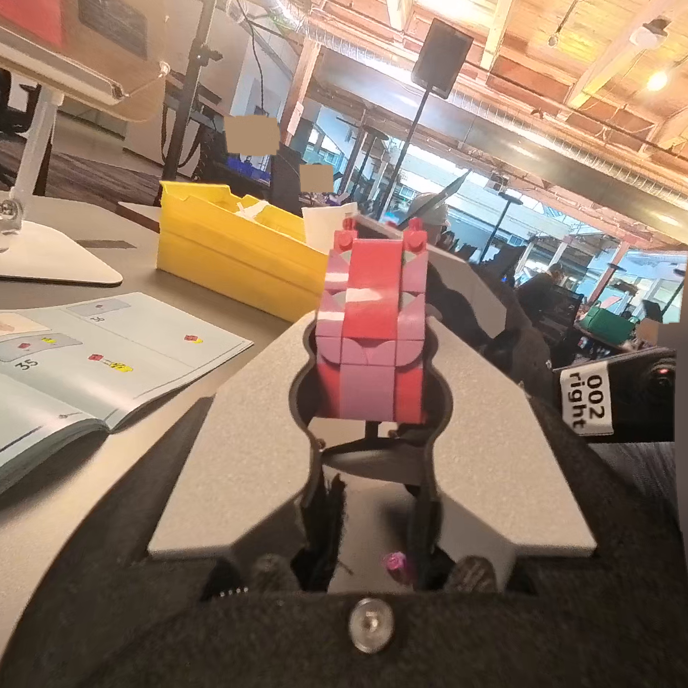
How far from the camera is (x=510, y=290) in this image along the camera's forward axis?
8.20 inches

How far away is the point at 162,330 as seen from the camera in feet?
1.18

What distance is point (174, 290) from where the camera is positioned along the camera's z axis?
46.0cm

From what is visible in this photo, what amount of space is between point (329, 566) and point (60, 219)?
56.3 cm

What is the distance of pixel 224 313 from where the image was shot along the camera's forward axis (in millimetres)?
457

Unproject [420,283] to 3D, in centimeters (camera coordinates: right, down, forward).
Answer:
(2.4, -1.8, 12.0)

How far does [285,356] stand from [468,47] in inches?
107.37

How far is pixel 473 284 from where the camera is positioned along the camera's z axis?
18.1cm

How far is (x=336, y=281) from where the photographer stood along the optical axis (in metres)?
0.12

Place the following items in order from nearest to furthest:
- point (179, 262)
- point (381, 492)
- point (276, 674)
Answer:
point (276, 674)
point (381, 492)
point (179, 262)

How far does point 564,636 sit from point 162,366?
0.30m

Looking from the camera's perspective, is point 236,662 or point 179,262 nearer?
point 236,662

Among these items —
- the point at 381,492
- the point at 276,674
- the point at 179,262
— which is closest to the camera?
the point at 276,674

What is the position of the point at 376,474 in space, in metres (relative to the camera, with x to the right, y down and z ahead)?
(0.012, 0.045, 0.133)

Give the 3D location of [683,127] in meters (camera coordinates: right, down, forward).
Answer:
(3.877, -2.453, 4.264)

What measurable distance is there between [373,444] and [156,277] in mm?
426

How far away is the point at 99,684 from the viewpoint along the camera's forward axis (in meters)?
0.05

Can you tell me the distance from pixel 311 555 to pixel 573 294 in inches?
198.53

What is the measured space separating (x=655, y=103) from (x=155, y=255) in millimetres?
6369

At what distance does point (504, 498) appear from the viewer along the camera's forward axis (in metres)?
0.07

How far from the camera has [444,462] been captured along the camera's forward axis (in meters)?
0.07

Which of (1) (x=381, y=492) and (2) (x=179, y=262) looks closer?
(1) (x=381, y=492)
